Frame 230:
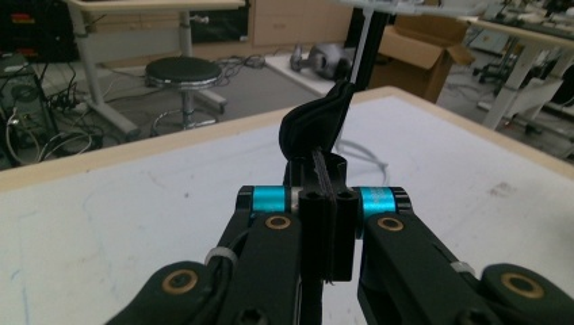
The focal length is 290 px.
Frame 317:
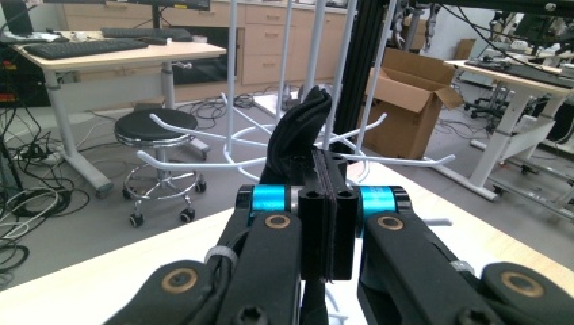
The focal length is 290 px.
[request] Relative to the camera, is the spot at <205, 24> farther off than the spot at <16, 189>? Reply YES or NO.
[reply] YES
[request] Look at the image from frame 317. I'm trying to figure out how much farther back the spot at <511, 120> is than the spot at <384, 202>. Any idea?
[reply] 148.7 cm
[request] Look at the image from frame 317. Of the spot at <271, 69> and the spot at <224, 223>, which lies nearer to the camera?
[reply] the spot at <224, 223>
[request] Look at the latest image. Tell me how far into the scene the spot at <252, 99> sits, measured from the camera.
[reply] 280.9 cm
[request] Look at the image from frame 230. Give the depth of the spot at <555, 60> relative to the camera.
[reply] 218.9 cm
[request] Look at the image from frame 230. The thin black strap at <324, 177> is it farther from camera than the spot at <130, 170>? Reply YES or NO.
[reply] NO
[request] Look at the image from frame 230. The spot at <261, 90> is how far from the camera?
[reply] 228.4 cm
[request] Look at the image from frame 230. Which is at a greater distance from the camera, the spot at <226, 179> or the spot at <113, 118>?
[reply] the spot at <113, 118>
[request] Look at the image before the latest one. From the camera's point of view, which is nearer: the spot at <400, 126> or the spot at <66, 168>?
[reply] the spot at <66, 168>
